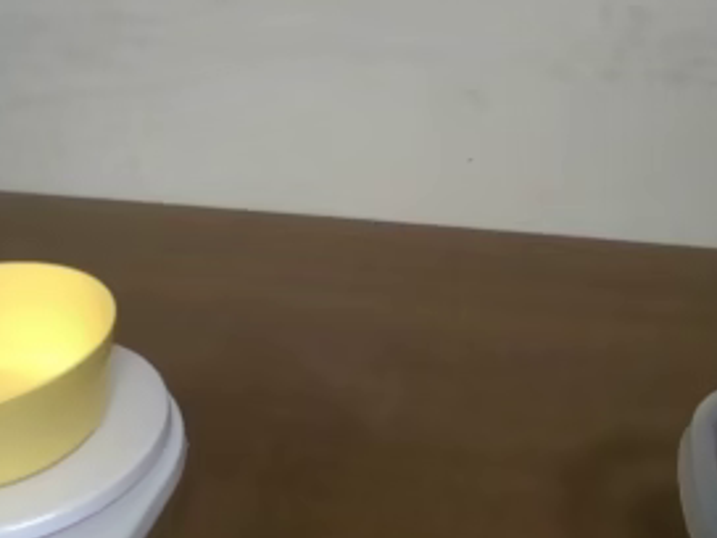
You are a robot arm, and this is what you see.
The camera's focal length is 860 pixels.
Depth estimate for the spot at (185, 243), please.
~0.621 meters
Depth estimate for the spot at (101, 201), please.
~0.701 meters
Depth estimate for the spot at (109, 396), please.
~0.359 meters
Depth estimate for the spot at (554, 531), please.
~0.352 meters
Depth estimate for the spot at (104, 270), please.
~0.581 meters
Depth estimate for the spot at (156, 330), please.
~0.507 meters
